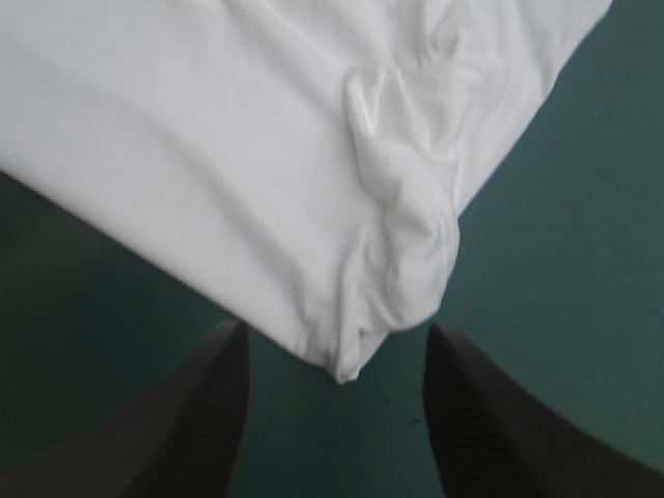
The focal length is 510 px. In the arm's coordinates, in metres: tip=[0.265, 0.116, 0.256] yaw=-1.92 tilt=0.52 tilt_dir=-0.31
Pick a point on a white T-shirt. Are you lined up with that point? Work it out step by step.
White T-shirt: pixel (292, 153)
Where the gripper would land: (336, 331)
Gap right in the picture ≈ -0.029 m
Gap up in the picture ≈ 0.102 m
Picture right, in the arm's axes = (cos(yaw), sin(yaw)) = (cos(-1.92), sin(-1.92)) = (-0.342, -0.940)
Picture up, in the arm's axes = (-sin(yaw), cos(yaw)) = (0.940, -0.342)
Move = gap right × picture right + gap up × picture up = -0.029 × (-0.342, -0.940) + 0.102 × (0.940, -0.342) = (0.106, -0.008) m
Target = tip + move = (0.265, 0.116) + (0.106, -0.008) = (0.371, 0.108) m
Distance to move = √(0.106² + (-0.008)²) = 0.106 m
Lined up (within 0.02 m)? 0.106 ≥ 0.02, so no
